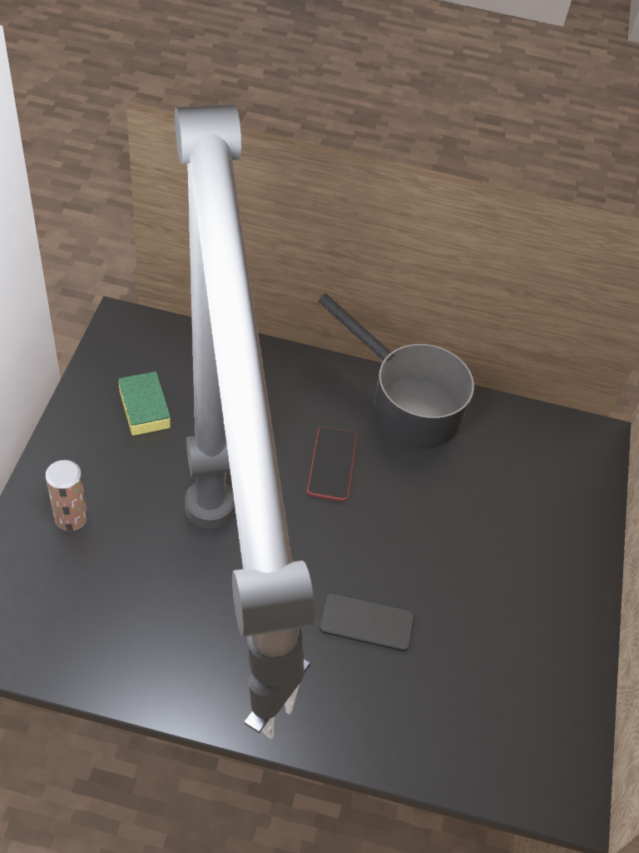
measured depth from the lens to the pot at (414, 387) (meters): 1.91
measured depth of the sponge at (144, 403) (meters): 1.79
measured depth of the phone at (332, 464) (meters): 1.78
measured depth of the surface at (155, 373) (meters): 1.83
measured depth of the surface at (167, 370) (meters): 1.88
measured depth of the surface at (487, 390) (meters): 1.93
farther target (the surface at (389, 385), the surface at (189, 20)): surface at (189, 20)
